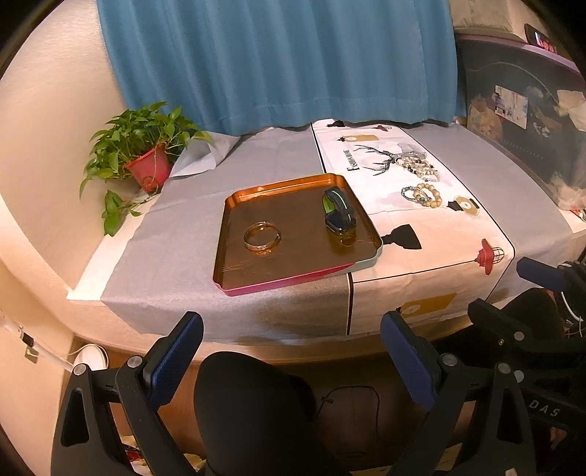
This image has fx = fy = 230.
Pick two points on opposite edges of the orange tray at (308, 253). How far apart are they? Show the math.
Physical size ≈ 25.7 cm
Opposite edges: (218, 247), (368, 217)
Size in pixels = sqrt((368 - 218)^2 + (247 - 217)^2) = 153 px
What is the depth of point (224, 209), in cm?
43.3
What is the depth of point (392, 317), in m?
0.101
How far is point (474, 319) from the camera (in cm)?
10.7
